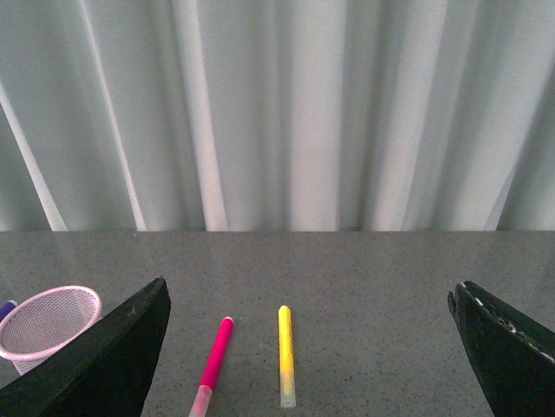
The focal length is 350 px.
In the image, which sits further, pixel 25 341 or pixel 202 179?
pixel 202 179

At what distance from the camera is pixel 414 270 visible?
1.778 feet

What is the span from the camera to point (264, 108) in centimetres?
57.2

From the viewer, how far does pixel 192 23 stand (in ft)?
1.553

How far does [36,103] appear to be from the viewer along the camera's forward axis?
54.0cm

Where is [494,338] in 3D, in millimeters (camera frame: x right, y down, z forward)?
(51, 30, 81)

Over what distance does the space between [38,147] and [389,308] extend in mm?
606

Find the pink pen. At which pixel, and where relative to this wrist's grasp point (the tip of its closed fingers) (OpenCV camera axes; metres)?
(213, 356), offset (-0.081, 0.142, 0.294)

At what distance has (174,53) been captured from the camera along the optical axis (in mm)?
527

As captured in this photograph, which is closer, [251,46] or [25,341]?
[25,341]

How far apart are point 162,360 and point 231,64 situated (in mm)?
413

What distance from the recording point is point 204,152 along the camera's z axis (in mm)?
579

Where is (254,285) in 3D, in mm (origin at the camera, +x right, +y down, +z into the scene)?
(-35, 108, 516)

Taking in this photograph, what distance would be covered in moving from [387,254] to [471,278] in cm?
12.9

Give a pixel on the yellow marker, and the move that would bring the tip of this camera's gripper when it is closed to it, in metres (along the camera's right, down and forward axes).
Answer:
(284, 354), offset (0.000, 0.140, 0.294)

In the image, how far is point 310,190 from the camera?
0.629 meters

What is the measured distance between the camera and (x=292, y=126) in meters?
0.573

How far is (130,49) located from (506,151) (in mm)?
611

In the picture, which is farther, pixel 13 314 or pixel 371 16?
pixel 371 16
